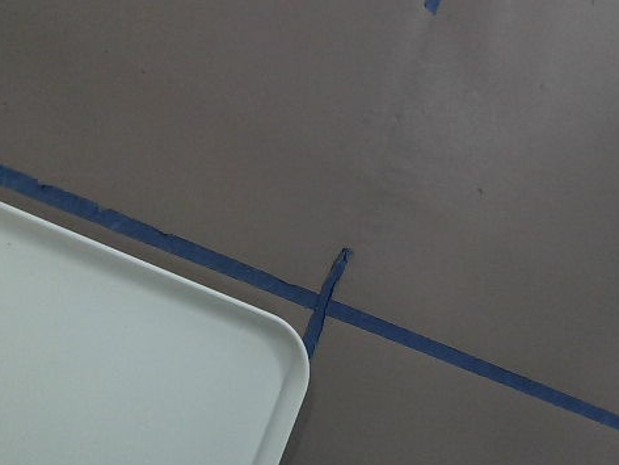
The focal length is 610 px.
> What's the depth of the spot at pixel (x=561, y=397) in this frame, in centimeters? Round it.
Estimated at 41 centimeters.
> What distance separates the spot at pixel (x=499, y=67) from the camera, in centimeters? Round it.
Estimated at 42 centimeters.
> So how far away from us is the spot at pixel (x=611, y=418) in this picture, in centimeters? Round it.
The depth is 43 centimeters.
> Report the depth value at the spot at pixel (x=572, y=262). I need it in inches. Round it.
I'd say 17 inches.
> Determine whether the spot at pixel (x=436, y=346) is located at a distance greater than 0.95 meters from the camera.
nope
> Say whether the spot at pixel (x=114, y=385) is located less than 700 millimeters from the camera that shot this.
yep
